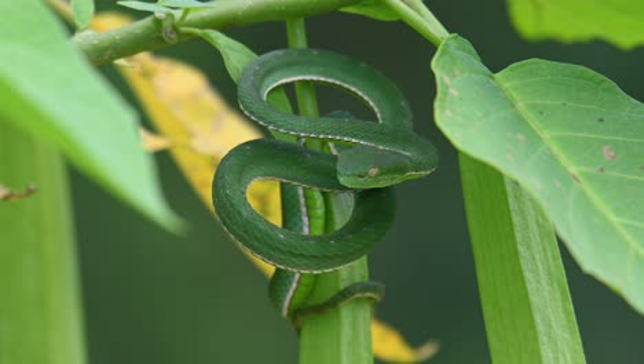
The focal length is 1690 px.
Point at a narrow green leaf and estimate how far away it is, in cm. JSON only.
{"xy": [238, 61], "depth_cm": 57.1}
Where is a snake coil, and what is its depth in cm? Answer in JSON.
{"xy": [318, 168], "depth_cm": 58.7}
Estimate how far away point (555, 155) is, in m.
0.491
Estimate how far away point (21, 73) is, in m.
0.367
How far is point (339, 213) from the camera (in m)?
0.595
